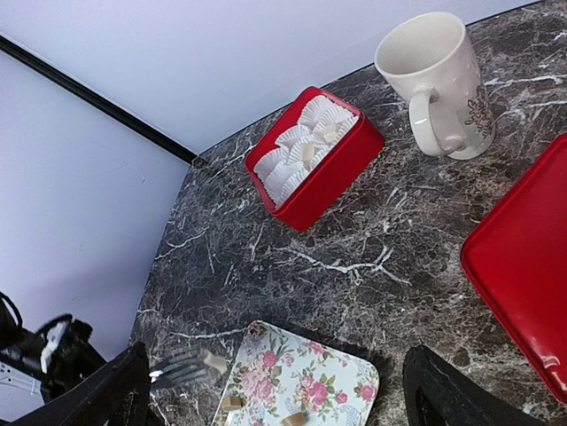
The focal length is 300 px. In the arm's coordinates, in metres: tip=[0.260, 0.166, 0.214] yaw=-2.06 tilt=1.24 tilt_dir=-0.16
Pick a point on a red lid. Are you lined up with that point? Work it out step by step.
Red lid: at (515, 253)
Spot straight below the gripper: (440, 379)
Offset right in the image ≈ 0.097 m
Offset up in the image ≈ 0.084 m
Image right, in the arm's axes = (cos(yaw), sin(yaw)) = (cos(-2.06), sin(-2.06)) = (-0.470, -0.883)
Image up, in the arm's axes = (-sin(yaw), cos(yaw)) = (0.883, -0.470)
Move = offset right × image right + offset up × image up = 0.097 × (-0.470, -0.883) + 0.084 × (0.883, -0.470) = (0.029, -0.125) m
New position = tip + move = (0.260, 0.166) + (0.029, -0.125) = (0.289, 0.041) m
Distance to move = √(0.029² + (-0.125)²) = 0.128 m
Lined up (within 0.02 m)? 0.128 ≥ 0.02, so no
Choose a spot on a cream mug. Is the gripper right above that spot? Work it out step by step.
Cream mug: at (426, 57)
Spot straight below the gripper: (440, 379)
Offset right in the image ≈ 0.113 m (as if seen from straight overhead; perspective puts the point's pixel left of the landing spot)
Offset up in the image ≈ 0.266 m
Image right, in the arm's axes = (cos(yaw), sin(yaw)) = (cos(-2.06), sin(-2.06)) = (-0.470, -0.883)
Image up, in the arm's axes = (-sin(yaw), cos(yaw)) = (0.883, -0.470)
Move = offset right × image right + offset up × image up = 0.113 × (-0.470, -0.883) + 0.266 × (0.883, -0.470) = (0.182, -0.225) m
New position = tip + move = (0.260, 0.166) + (0.182, -0.225) = (0.442, -0.059) m
Distance to move = √(0.182² + (-0.225)²) = 0.289 m
Lined up (within 0.02 m)? 0.289 ≥ 0.02, so no
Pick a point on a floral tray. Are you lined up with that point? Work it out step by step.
Floral tray: at (286, 374)
Spot straight below the gripper: (440, 379)
Offset right in the image ≈ -0.181 m
Offset up in the image ≈ 0.035 m
Image right, in the arm's axes = (cos(yaw), sin(yaw)) = (cos(-2.06), sin(-2.06)) = (-0.470, -0.883)
Image up, in the arm's axes = (-sin(yaw), cos(yaw)) = (0.883, -0.470)
Move = offset right × image right + offset up × image up = -0.181 × (-0.470, -0.883) + 0.035 × (0.883, -0.470) = (0.116, 0.143) m
New position = tip + move = (0.260, 0.166) + (0.116, 0.143) = (0.376, 0.309) m
Distance to move = √(0.116² + 0.143²) = 0.184 m
Lined up (within 0.02 m)? 0.184 ≥ 0.02, so no
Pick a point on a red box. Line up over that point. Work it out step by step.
Red box: at (328, 181)
Spot straight below the gripper: (440, 379)
Offset right in the image ≈ -0.072 m
Offset up in the image ≈ 0.256 m
Image right, in the arm's axes = (cos(yaw), sin(yaw)) = (cos(-2.06), sin(-2.06)) = (-0.470, -0.883)
Image up, in the arm's axes = (-sin(yaw), cos(yaw)) = (0.883, -0.470)
Move = offset right × image right + offset up × image up = -0.072 × (-0.470, -0.883) + 0.256 × (0.883, -0.470) = (0.260, -0.057) m
New position = tip + move = (0.260, 0.166) + (0.260, -0.057) = (0.520, 0.109) m
Distance to move = √(0.260² + (-0.057)²) = 0.266 m
Lined up to begin with (within 0.02 m)? 0.266 ≥ 0.02, so no
